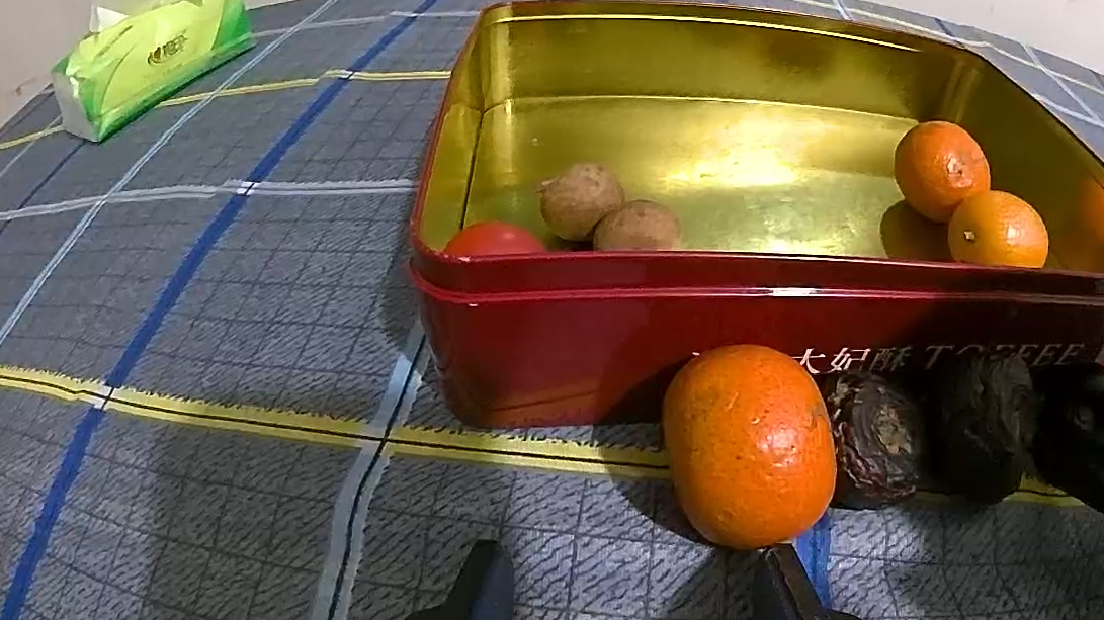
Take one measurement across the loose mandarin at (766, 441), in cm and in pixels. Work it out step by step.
Physical span ≈ 3.2 cm
Edges: (669, 463), (831, 428)
Span in the image = √((831 - 669)² + (463 - 428)²) = 166 px
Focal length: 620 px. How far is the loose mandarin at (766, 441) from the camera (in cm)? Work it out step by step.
Depth = focal length × physical span / span in the image = 620 × 3.2 / 166 = 12.0 cm
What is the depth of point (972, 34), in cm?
43.4
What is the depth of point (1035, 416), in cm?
13.5
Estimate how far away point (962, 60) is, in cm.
24.1
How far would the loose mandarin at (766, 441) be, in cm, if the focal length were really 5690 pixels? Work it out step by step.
Depth = focal length × physical span / span in the image = 5690 × 3.2 / 166 = 109.7 cm
